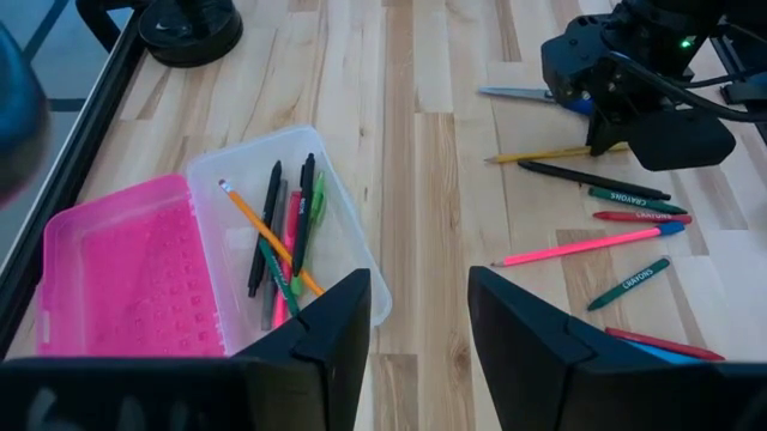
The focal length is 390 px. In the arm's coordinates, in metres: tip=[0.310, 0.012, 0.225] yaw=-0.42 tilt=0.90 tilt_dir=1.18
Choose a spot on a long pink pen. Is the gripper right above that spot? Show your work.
Long pink pen: at (672, 228)
Spot straight below the gripper: (412, 396)
Error right in the picture: about 0.245 m
Error up in the picture: about 0.137 m
Picture right, in the arm's axes = (cos(yaw), sin(yaw)) = (cos(-0.42), sin(-0.42)) = (0.913, -0.408)
Picture up, in the arm's axes = (-sin(yaw), cos(yaw)) = (0.408, 0.913)
Move = error right * picture right + error up * picture up = 0.245 * (0.913, -0.408) + 0.137 * (0.408, 0.913) = (0.280, 0.025) m
Goal = tip + move = (0.310, 0.012) + (0.280, 0.025) = (0.590, 0.037) m
Length of the move = sqrt(0.280^2 + 0.025^2) = 0.281 m
Lined up (within 0.02 m)? 0.281 >= 0.02, so no
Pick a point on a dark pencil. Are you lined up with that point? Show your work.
Dark pencil: at (536, 167)
Spot straight below the gripper: (412, 396)
Error right in the picture: about 0.133 m
Error up in the picture: about 0.209 m
Picture right, in the arm's axes = (cos(yaw), sin(yaw)) = (cos(-0.42), sin(-0.42)) = (0.913, -0.408)
Picture up, in the arm's axes = (-sin(yaw), cos(yaw)) = (0.408, 0.913)
Move = error right * picture right + error up * picture up = 0.133 * (0.913, -0.408) + 0.209 * (0.408, 0.913) = (0.207, 0.137) m
Goal = tip + move = (0.310, 0.012) + (0.207, 0.137) = (0.517, 0.149) m
Length of the move = sqrt(0.207^2 + 0.137^2) = 0.248 m
Lined up (within 0.02 m)? 0.248 >= 0.02, so no
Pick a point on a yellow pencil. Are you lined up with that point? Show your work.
Yellow pencil: at (228, 187)
Spot straight below the gripper: (412, 396)
Error right in the picture: about -0.172 m
Error up in the picture: about 0.184 m
Picture right, in the arm's axes = (cos(yaw), sin(yaw)) = (cos(-0.42), sin(-0.42)) = (0.913, -0.408)
Picture up, in the arm's axes = (-sin(yaw), cos(yaw)) = (0.408, 0.913)
Move = error right * picture right + error up * picture up = -0.172 * (0.913, -0.408) + 0.184 * (0.408, 0.913) = (-0.082, 0.238) m
Goal = tip + move = (0.310, 0.012) + (-0.082, 0.238) = (0.228, 0.250) m
Length of the move = sqrt((-0.082)^2 + 0.238^2) = 0.252 m
Lined up (within 0.02 m)? 0.252 >= 0.02, so no
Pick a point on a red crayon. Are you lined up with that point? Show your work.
Red crayon: at (616, 216)
Spot straight below the gripper: (412, 396)
Error right in the picture: about 0.198 m
Error up in the picture: about 0.152 m
Picture right, in the arm's axes = (cos(yaw), sin(yaw)) = (cos(-0.42), sin(-0.42)) = (0.913, -0.408)
Picture up, in the arm's axes = (-sin(yaw), cos(yaw)) = (0.408, 0.913)
Move = error right * picture right + error up * picture up = 0.198 * (0.913, -0.408) + 0.152 * (0.408, 0.913) = (0.243, 0.058) m
Goal = tip + move = (0.310, 0.012) + (0.243, 0.058) = (0.553, 0.070) m
Length of the move = sqrt(0.243^2 + 0.058^2) = 0.250 m
Lined up (within 0.02 m)? 0.250 >= 0.02, so no
